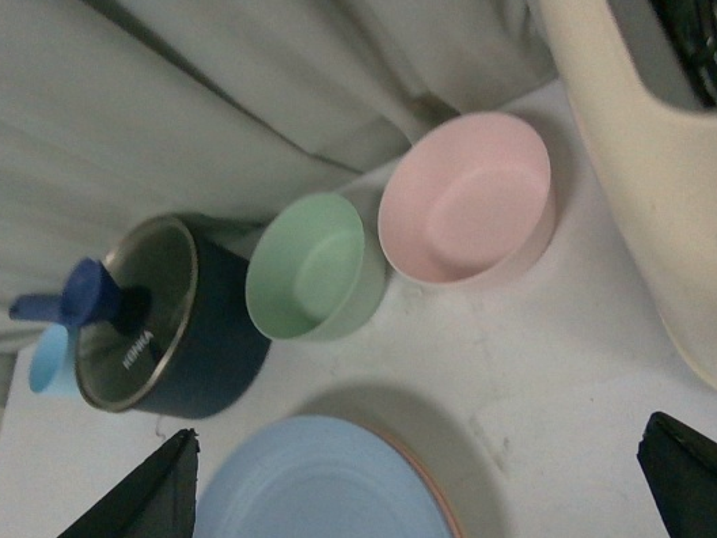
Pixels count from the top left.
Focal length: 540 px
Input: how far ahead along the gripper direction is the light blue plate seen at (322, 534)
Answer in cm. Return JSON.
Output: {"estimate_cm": 16.0}
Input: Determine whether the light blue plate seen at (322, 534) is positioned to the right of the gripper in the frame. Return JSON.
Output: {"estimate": false}
